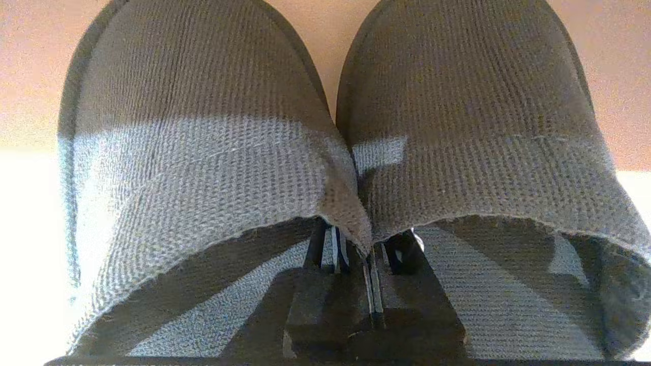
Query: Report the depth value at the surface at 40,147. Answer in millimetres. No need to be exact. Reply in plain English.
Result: The camera is 178 mm from the surface at 40,147.
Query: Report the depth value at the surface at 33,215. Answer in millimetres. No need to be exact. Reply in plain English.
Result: The camera is 167 mm from the surface at 33,215.
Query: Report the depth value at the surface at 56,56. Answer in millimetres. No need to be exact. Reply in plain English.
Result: The camera is 186 mm from the surface at 56,56.
